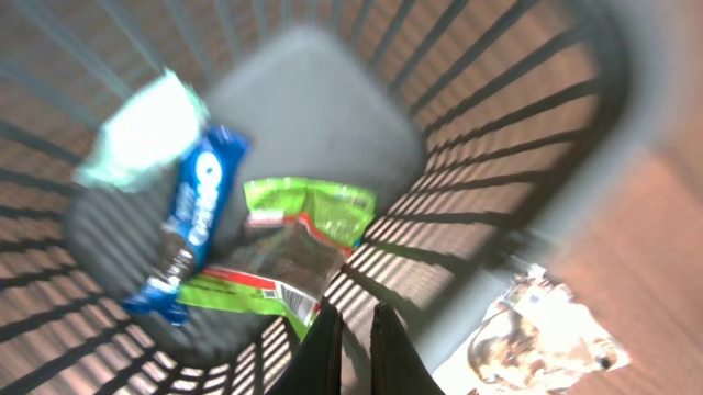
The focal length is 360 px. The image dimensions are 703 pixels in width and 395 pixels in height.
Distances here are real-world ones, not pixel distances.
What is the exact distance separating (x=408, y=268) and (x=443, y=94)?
192 mm

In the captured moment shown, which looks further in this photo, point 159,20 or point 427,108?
point 427,108

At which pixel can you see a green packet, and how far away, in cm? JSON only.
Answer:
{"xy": [302, 209], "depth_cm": 35.7}

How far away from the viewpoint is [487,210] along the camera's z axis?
21.7cm

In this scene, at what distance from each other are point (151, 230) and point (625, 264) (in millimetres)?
609

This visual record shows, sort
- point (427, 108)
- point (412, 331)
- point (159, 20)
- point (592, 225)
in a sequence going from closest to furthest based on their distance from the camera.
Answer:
1. point (412, 331)
2. point (159, 20)
3. point (427, 108)
4. point (592, 225)

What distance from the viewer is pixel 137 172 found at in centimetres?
31.4

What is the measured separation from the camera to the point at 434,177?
35.1 centimetres

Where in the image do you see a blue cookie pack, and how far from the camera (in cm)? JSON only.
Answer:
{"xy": [193, 219], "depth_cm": 34.0}

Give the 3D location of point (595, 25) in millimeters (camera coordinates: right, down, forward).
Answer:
(141, -100, 205)

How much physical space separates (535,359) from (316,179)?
0.332 metres

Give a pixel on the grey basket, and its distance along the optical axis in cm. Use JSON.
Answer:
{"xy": [495, 121], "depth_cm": 29.9}

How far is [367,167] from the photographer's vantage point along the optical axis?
41.0cm

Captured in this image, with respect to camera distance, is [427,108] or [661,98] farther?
[427,108]

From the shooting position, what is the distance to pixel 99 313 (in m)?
0.307

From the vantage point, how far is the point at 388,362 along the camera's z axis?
0.209 ft

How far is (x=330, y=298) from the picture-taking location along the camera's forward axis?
10.73 inches

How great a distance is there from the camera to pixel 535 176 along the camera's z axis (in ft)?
0.677

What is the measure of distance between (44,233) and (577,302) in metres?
0.608

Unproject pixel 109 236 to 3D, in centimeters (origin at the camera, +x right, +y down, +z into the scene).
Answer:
(-24.4, 3.8, 35.4)

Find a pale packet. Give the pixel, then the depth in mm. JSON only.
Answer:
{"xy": [144, 131], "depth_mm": 310}
